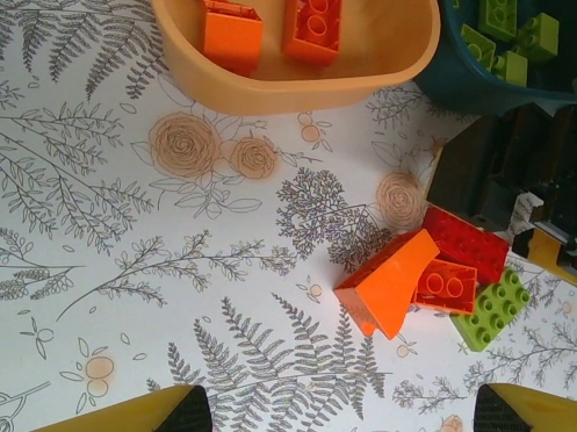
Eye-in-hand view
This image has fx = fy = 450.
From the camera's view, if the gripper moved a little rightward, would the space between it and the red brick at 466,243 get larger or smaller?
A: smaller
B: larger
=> A
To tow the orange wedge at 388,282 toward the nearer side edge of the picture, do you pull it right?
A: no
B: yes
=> B
